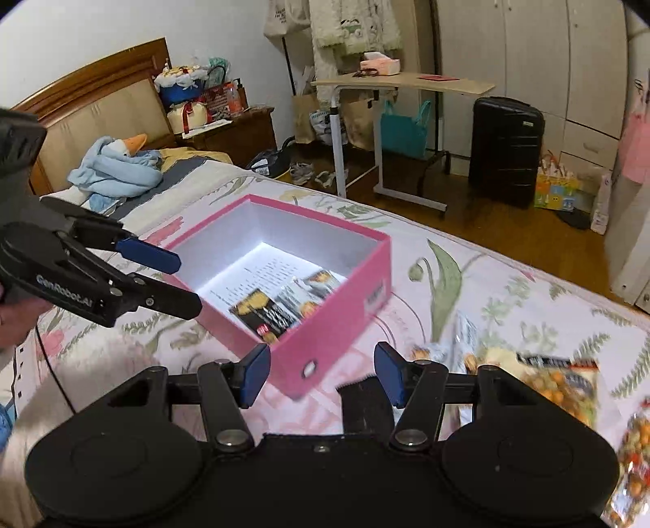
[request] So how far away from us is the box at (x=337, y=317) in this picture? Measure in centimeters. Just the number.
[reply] 33.0
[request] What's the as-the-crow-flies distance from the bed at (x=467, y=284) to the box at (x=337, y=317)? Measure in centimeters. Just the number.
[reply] 23.1
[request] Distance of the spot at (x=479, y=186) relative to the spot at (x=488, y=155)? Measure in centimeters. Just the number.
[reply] 19.0
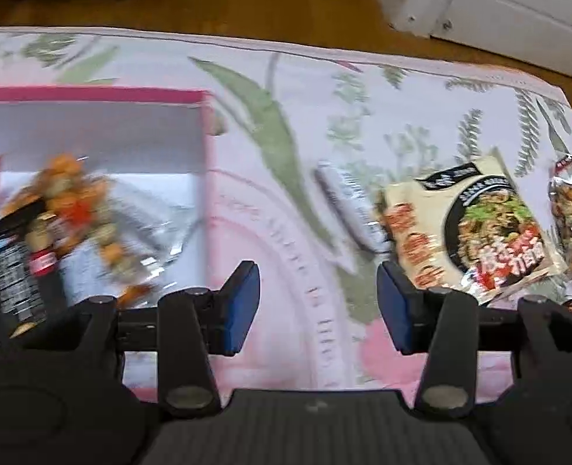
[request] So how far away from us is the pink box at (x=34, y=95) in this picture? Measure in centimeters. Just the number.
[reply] 27.6
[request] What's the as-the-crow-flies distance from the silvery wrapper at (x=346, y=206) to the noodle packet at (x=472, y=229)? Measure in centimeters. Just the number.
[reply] 12.1
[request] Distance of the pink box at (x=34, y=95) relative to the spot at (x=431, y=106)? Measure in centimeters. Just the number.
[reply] 43.2
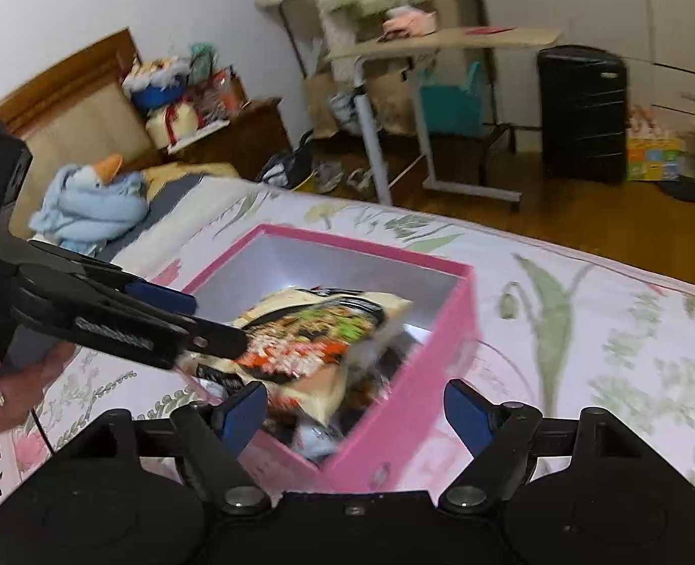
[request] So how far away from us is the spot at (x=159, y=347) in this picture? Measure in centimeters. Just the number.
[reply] 15.4
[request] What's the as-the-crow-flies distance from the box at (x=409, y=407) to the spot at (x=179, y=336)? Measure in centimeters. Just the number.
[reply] 17.2
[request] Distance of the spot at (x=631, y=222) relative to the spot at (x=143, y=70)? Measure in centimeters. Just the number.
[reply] 183.0
